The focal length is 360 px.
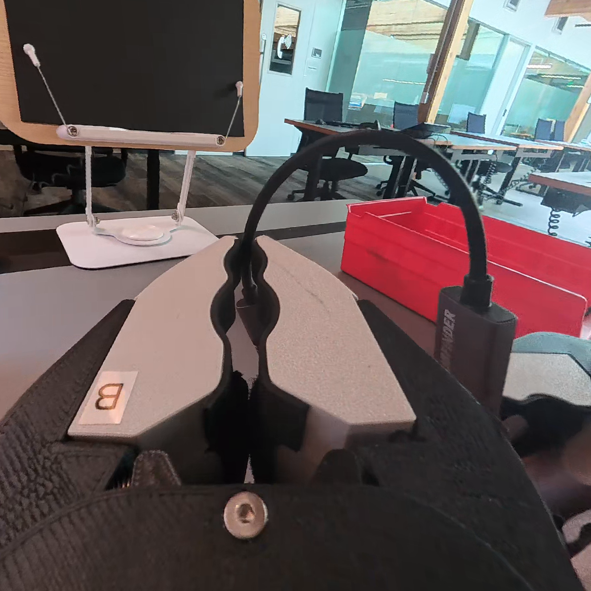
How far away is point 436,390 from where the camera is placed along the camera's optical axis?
77 millimetres

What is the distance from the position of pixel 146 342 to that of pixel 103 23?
1.554ft

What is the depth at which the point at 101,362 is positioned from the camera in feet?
0.240

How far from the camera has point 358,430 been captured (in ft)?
0.224

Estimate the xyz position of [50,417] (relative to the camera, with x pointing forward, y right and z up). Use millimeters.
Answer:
(63, -46, -22)

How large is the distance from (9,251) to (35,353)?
0.225 metres

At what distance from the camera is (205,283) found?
9.8cm

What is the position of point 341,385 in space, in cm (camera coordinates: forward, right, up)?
(7.6, 0.8, -1.8)

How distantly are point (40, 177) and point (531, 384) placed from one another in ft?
6.154

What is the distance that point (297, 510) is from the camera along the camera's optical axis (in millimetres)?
53

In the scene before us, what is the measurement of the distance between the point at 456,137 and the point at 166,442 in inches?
168.56

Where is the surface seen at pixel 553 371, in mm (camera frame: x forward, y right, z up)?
(181, 112, -33)

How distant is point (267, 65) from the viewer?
4.747m

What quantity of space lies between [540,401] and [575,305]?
24.8 centimetres

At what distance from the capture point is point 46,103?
0.352 m

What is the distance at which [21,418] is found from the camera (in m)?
0.062

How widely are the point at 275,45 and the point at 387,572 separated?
5.801 metres

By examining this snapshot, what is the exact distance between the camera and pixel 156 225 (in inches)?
22.26
